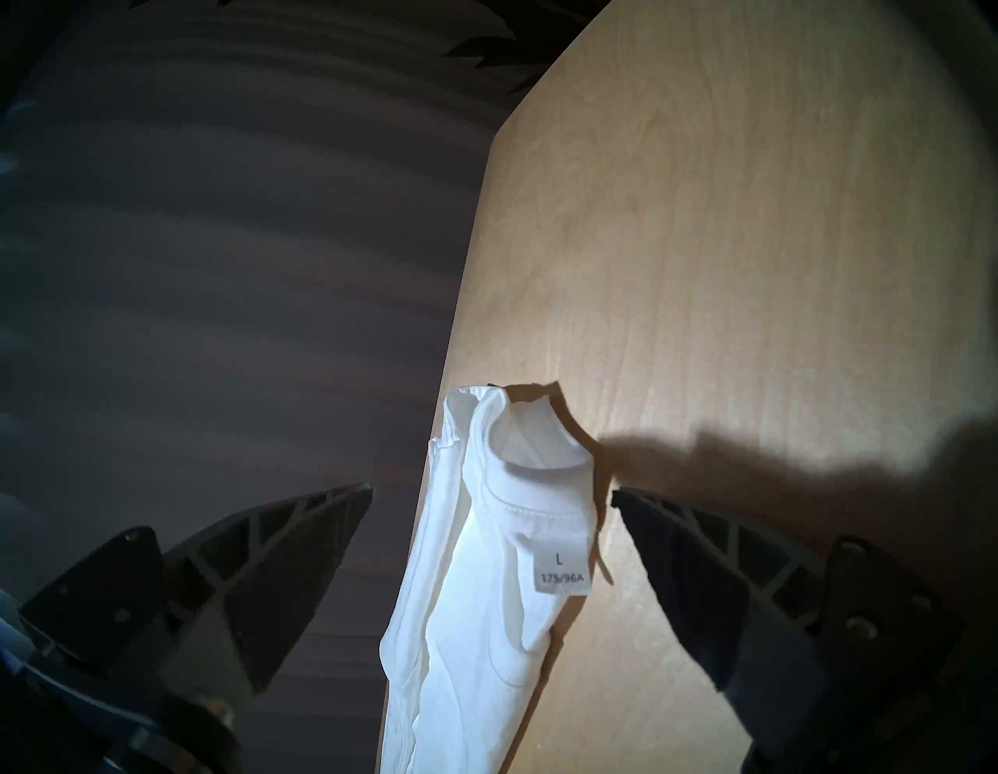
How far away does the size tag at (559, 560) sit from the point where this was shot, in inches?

roughly 5.5 inches

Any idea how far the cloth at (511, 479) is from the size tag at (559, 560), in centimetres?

roughly 3.6 centimetres

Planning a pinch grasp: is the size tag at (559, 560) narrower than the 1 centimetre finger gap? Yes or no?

no

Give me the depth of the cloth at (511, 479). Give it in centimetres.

roughly 14.8 centimetres

